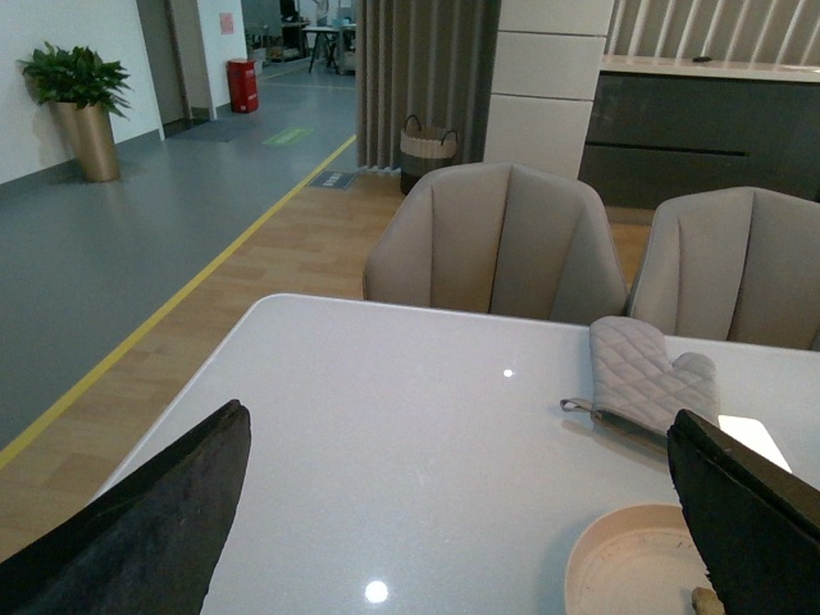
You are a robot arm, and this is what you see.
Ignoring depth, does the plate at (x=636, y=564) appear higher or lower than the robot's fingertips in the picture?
lower

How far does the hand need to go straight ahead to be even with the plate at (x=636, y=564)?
7.5 inches

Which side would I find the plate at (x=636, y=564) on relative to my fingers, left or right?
right

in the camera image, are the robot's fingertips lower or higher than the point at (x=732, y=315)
lower

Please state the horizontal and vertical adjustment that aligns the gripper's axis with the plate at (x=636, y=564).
right 7.3 inches and down 13.0 inches

